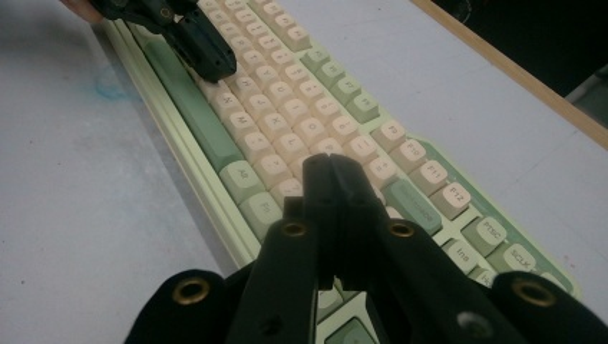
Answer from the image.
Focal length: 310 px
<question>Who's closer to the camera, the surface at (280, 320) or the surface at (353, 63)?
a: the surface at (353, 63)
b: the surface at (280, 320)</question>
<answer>b</answer>
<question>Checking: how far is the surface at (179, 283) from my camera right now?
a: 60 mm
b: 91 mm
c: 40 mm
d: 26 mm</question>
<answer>a</answer>
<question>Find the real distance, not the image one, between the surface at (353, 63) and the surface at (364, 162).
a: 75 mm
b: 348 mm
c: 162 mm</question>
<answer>c</answer>
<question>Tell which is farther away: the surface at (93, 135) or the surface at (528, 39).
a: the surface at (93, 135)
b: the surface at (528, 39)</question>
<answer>b</answer>
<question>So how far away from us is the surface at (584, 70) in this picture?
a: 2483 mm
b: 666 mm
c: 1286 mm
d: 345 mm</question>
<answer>c</answer>
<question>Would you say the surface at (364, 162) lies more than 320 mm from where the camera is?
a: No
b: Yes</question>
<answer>a</answer>
